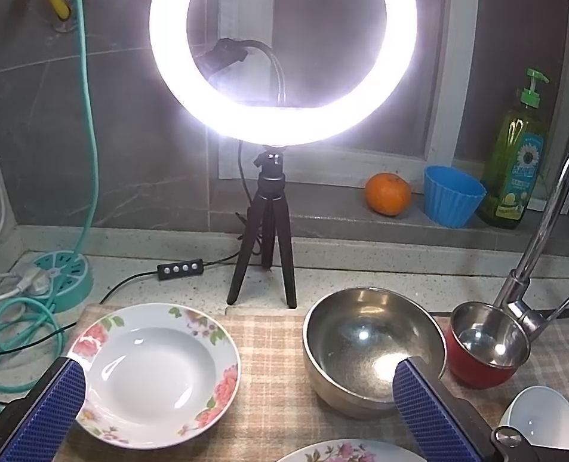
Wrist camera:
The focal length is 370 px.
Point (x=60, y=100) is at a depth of 16.7 inches.
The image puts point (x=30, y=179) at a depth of 19.1 inches.
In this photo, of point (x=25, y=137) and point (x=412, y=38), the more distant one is point (x=25, y=137).
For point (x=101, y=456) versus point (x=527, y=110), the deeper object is point (x=527, y=110).
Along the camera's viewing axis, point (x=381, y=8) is 12.3 inches out.
